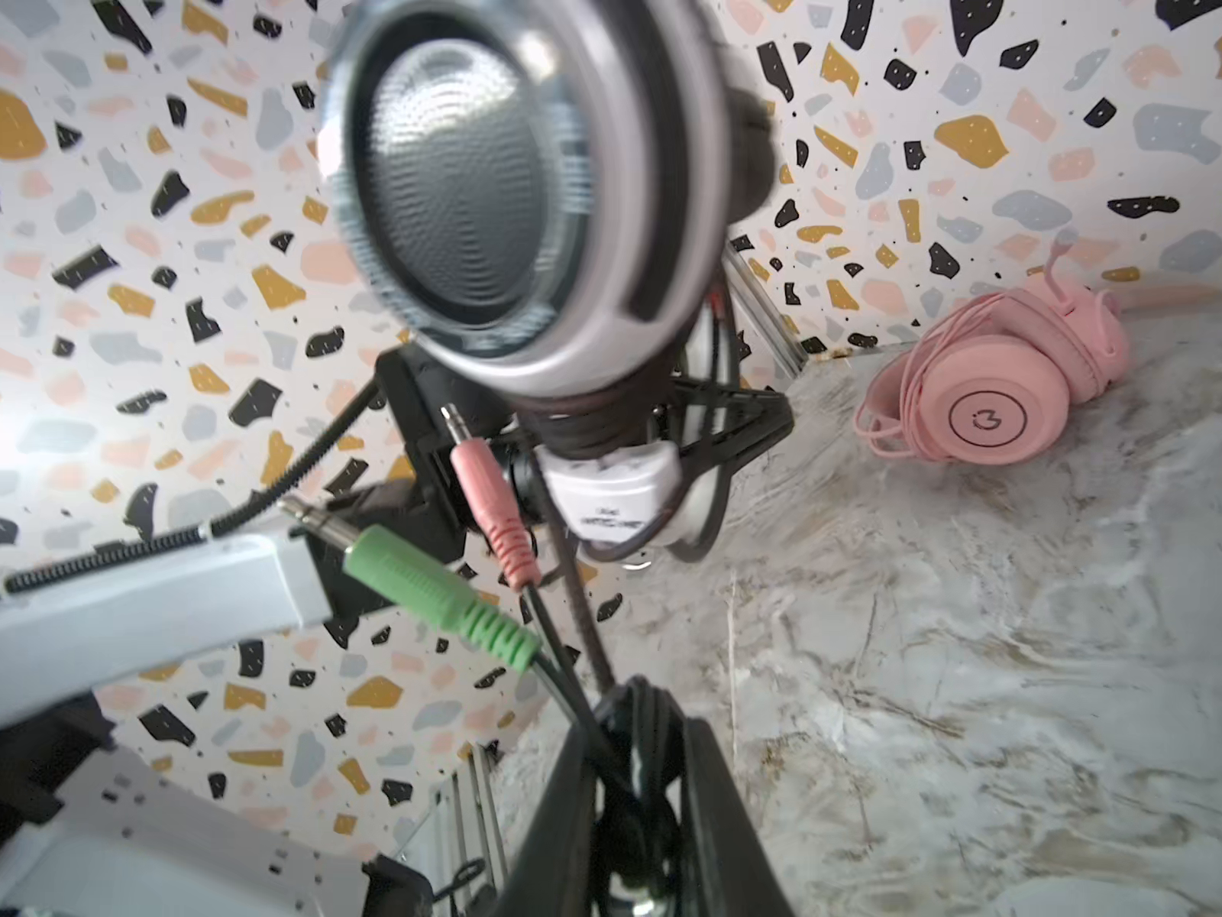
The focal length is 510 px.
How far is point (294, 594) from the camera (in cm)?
26.6
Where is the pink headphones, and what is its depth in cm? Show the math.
Pixel: (974, 396)
Opposite edges: (947, 316), (1047, 445)
Span in the image = sqrt((1047 - 947)**2 + (445 - 316)**2) = 163 px
Real span ~ 13.2 cm
Distance from the camera = focal length * real span / span in the image = 510 * 13.2 / 163 = 41.3 cm
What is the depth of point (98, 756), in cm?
27.8
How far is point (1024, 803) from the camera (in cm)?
27.6
